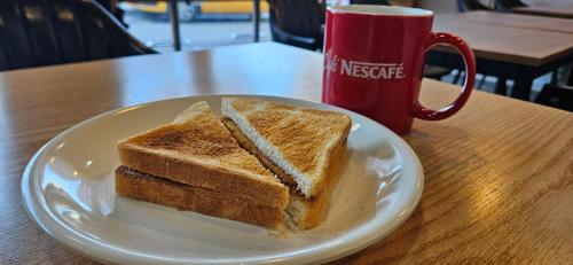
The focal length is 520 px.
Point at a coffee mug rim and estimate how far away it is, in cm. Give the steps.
Position in the image: (381, 10)
Edge pixels: (327, 8), (433, 13)
Size in pixels = sqrt((433 - 327)^2 + (13 - 8)^2) = 106 px
Actual size: about 8.5 cm
Distance = focal length * actual size / size in pixels = 520 * 8.5 / 106 = 41.7 cm
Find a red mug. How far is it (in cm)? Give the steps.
Position in the image: (385, 63)
Edge pixels: (324, 37), (468, 96)
Size in pixels = sqrt((468 - 324)^2 + (96 - 37)^2) = 156 px
Actual size: about 11.5 cm
Distance = focal length * actual size / size in pixels = 520 * 11.5 / 156 = 38.3 cm
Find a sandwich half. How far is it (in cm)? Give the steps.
Position in the image: (201, 171)
Edge pixels: (118, 143), (288, 199)
Size in pixels = sqrt((288 - 118)^2 + (199 - 143)^2) = 179 px
Actual size: about 10.7 cm
Distance = focal length * actual size / size in pixels = 520 * 10.7 / 179 = 31.1 cm
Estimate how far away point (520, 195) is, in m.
0.329
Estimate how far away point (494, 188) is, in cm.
33.7
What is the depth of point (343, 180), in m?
0.333
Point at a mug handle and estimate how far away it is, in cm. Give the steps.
Position in the image: (468, 77)
Edge pixels: (439, 118), (458, 37)
Size in pixels = sqrt((458 - 439)^2 + (118 - 37)^2) = 83 px
Actual size: about 6.1 cm
Distance = focal length * actual size / size in pixels = 520 * 6.1 / 83 = 38.2 cm
